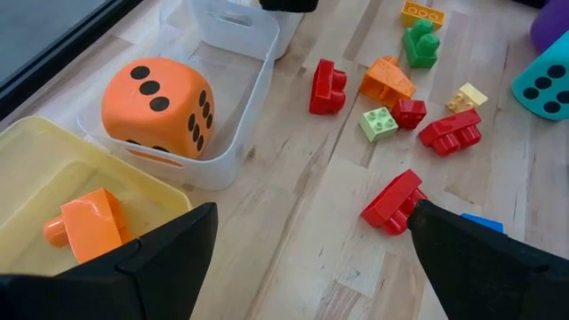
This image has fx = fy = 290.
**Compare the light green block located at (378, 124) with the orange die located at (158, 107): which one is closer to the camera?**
orange die

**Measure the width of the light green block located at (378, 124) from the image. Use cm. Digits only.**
3.6

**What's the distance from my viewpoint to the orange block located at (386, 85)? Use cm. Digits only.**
35.3

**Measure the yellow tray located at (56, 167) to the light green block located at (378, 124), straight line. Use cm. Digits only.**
35.7

